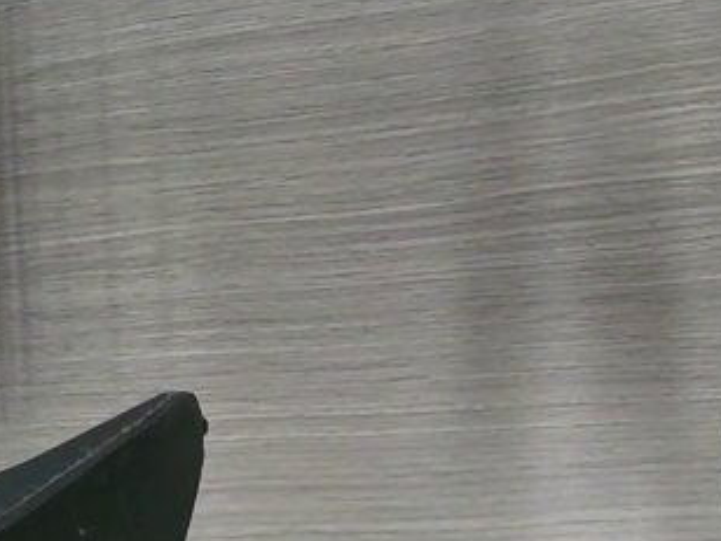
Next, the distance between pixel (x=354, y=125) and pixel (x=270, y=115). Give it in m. 0.031 m
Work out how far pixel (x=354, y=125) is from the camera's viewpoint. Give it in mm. 307 mm
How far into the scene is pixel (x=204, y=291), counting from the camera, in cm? 32.4 cm
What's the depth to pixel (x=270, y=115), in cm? 31.8 cm
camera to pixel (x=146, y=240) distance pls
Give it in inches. 13.1 in
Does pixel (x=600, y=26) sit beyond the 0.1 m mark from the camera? yes
